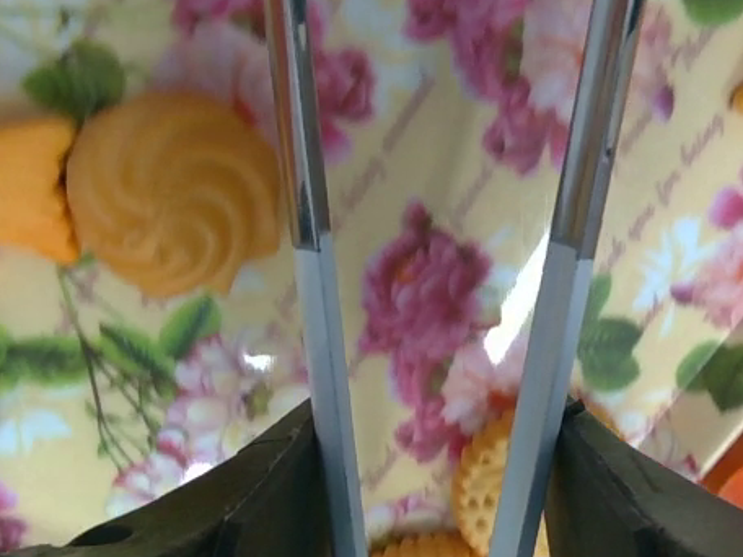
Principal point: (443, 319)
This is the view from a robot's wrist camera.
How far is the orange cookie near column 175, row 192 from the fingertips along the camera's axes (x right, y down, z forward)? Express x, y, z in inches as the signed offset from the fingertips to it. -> [-2.0, -1.7, -0.6]
